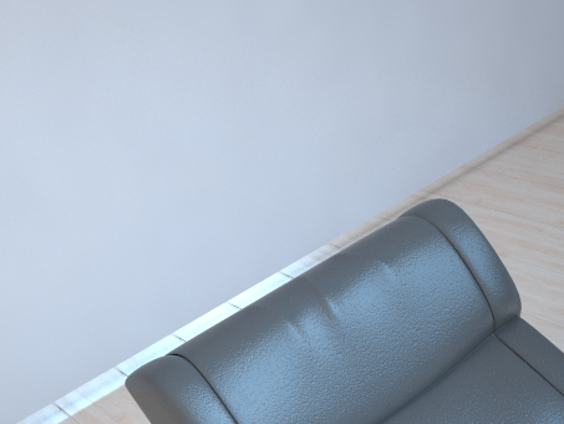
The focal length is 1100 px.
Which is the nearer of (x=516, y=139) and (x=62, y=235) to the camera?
(x=62, y=235)

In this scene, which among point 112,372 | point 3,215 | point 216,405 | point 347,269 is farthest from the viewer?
point 112,372

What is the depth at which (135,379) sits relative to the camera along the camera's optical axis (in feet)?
6.31

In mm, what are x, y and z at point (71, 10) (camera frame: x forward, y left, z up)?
(3490, 660, 629)

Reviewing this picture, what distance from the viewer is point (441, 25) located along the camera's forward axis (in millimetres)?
4391

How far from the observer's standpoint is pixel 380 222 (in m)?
4.41

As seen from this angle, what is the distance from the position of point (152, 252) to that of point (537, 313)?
1.31 metres

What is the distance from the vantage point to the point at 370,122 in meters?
4.28

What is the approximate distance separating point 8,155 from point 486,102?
6.83 ft

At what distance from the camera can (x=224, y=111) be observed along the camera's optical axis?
3889mm

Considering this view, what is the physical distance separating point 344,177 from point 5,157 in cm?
136

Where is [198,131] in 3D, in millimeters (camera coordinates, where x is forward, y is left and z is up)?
(3842, 289, 277)

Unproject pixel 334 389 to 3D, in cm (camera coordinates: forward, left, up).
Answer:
(196, -9, -32)

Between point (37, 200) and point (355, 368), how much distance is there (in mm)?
1832

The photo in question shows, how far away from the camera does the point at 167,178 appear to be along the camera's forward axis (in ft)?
12.5

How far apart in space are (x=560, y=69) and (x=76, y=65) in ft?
7.49

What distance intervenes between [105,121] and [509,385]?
1.97 meters

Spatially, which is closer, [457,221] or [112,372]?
[457,221]

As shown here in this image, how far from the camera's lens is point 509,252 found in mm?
3923

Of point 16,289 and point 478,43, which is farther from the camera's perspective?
point 478,43

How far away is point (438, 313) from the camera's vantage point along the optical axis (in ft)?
6.82

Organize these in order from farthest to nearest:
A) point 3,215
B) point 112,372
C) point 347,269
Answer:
point 112,372
point 3,215
point 347,269

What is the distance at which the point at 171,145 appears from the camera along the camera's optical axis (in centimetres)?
379
